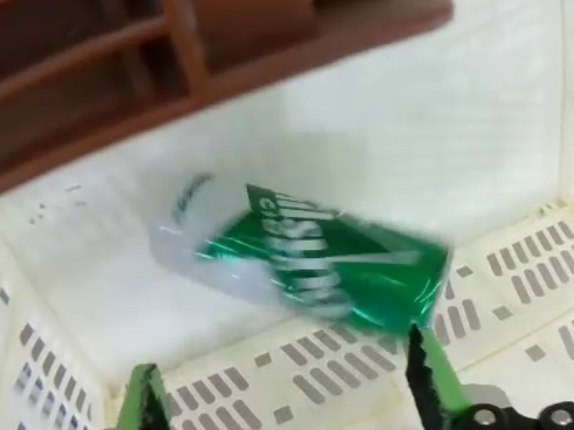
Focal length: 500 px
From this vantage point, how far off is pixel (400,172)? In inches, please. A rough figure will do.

12

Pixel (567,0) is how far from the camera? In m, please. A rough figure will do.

0.26

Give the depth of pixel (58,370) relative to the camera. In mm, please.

254

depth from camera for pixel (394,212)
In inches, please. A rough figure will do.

12

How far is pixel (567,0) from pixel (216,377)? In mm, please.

328

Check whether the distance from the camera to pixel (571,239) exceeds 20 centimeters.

Yes.

